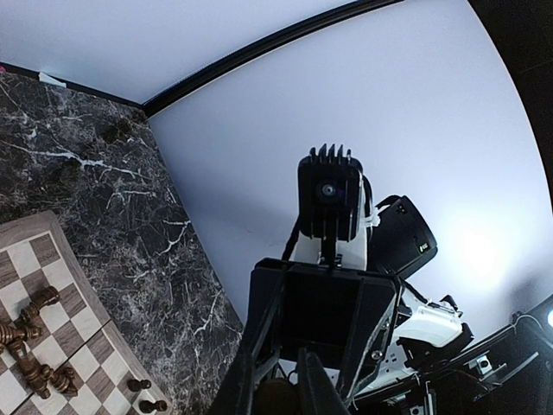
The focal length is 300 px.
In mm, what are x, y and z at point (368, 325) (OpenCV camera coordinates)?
(50, 59, 137)

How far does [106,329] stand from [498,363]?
39.80 inches

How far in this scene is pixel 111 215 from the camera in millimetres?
412

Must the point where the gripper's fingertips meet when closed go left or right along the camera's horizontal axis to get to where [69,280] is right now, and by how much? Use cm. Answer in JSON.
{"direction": "left", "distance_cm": 21.6}

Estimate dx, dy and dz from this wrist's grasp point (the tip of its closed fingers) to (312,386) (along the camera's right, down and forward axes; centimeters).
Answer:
(0.9, -0.6, -2.2)

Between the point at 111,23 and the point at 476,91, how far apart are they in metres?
0.830

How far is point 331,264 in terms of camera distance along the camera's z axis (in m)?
0.190

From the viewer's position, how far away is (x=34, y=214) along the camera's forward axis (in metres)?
0.247

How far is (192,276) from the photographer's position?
570 millimetres

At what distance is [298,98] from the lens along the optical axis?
0.681 m

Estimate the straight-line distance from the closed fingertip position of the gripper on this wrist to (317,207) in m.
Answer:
0.093

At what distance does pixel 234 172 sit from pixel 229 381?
0.665 m

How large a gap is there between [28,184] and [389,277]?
383 millimetres

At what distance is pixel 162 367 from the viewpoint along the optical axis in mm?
368

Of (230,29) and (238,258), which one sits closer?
(230,29)

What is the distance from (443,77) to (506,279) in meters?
0.592

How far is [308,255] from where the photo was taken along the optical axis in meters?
0.205

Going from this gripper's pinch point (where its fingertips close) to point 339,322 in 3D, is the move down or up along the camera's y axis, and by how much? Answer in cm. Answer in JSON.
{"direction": "down", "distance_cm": 1.9}

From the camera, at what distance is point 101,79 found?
485mm

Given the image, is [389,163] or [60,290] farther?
[389,163]

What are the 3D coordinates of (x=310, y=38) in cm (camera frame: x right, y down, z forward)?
(10.4, -42.6, 65.7)

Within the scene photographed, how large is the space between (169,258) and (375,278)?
17.15 inches

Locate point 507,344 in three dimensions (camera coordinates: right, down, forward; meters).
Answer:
(0.733, 0.417, 0.637)

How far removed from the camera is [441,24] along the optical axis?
59.5 centimetres

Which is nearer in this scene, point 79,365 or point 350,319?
point 350,319

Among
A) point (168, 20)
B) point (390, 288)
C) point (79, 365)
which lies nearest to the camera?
point (390, 288)

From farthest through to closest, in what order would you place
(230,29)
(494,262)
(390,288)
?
(494,262) → (230,29) → (390,288)
